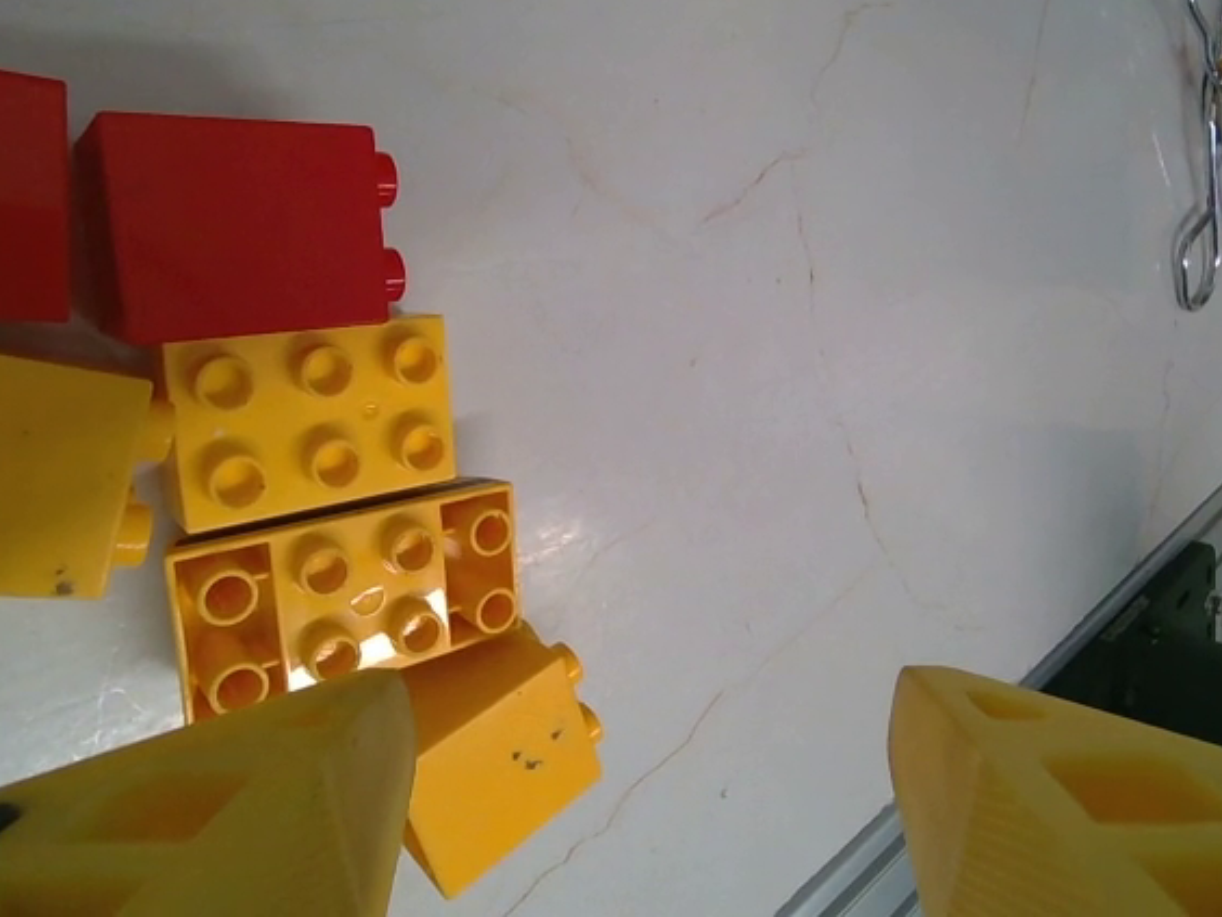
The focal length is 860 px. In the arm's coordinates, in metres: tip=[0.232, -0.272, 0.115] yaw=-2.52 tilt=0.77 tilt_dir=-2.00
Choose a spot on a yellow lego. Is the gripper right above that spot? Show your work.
Yellow lego: pixel (44, 441)
Spot straight below the gripper: (372, 560)
Error right in the picture ≈ -0.048 m
Error up in the picture ≈ 0.029 m
Picture right, in the arm's axes = (cos(yaw), sin(yaw)) = (cos(-2.52), sin(-2.52)) = (-0.813, -0.582)
Picture up, in the arm's axes = (-sin(yaw), cos(yaw)) = (0.582, -0.813)
Move = error right * picture right + error up * picture up = -0.048 * (-0.813, -0.582) + 0.029 * (0.582, -0.813) = (0.056, 0.004) m
Goal = tip + move = (0.232, -0.272) + (0.056, 0.004) = (0.288, -0.268) m
Length of the move = sqrt(0.056^2 + 0.004^2) = 0.056 m
Lined up (within 0.02 m)? 0.056 >= 0.02, so no
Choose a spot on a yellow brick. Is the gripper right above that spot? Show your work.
Yellow brick: pixel (401, 582)
Spot straight below the gripper: (372, 560)
Error right in the picture ≈ 0.006 m
Error up in the picture ≈ -0.005 m
Picture right, in the arm's axes = (cos(yaw), sin(yaw)) = (cos(-2.52), sin(-2.52)) = (-0.813, -0.582)
Picture up, in the arm's axes = (-sin(yaw), cos(yaw)) = (0.582, -0.813)
Move = error right * picture right + error up * picture up = 0.006 * (-0.813, -0.582) + (-0.005) * (0.582, -0.813) = (-0.008, 0.001) m
Goal = tip + move = (0.232, -0.272) + (-0.008, 0.001) = (0.224, -0.271) m
Length of the move = sqrt((-0.008)^2 + 0.001^2) = 0.008 m
Lined up (within 0.02 m)? 0.008 < 0.02, so yes
